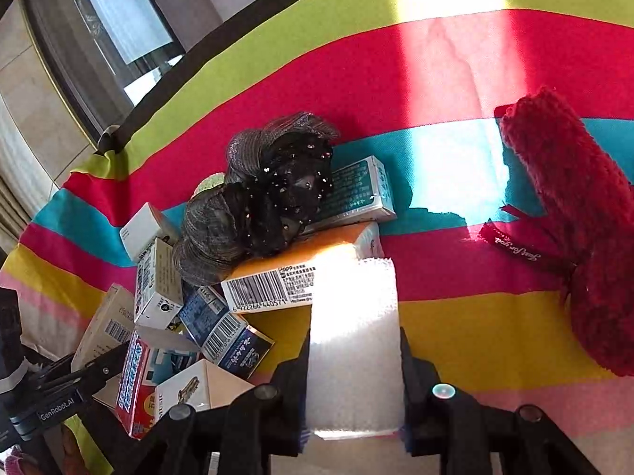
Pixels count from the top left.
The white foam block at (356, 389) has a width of 3.0 centimetres.
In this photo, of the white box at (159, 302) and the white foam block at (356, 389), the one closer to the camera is the white foam block.
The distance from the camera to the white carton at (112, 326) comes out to 18.7 centimetres.
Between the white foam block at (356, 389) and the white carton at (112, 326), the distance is 24.1 centimetres.
